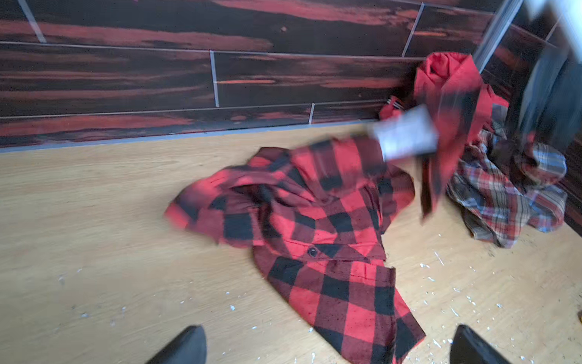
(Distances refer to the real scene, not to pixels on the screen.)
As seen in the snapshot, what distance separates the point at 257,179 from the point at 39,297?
28.5 cm

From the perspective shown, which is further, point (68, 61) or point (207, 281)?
point (68, 61)

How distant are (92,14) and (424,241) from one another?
0.624 meters

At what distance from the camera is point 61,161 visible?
1.593 ft

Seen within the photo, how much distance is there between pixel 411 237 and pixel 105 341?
46.4 cm

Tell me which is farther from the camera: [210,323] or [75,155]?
[75,155]

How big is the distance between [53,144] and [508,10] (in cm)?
103.9

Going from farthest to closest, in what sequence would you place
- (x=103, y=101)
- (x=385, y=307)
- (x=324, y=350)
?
(x=103, y=101) → (x=385, y=307) → (x=324, y=350)

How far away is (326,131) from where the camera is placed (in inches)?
25.62

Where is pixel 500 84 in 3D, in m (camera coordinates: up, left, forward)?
(0.254, -0.580, 0.651)

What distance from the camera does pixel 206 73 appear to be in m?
0.508

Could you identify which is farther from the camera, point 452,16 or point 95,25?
point 452,16

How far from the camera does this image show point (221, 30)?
0.469 meters

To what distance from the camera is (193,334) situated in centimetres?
9.0

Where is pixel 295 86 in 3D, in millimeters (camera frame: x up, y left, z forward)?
(199, -14, 583)

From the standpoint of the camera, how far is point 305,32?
1.684ft

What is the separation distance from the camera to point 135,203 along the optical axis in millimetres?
441

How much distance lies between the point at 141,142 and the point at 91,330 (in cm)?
32.7

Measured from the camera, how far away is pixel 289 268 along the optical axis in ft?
1.228

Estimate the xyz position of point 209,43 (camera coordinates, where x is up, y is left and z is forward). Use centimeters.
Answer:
(22.7, 13.9, 47.7)

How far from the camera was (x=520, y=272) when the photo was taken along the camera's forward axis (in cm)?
42.2

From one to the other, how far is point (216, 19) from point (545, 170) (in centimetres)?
64.5

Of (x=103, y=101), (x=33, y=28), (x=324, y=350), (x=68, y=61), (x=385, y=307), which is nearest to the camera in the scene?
(x=324, y=350)
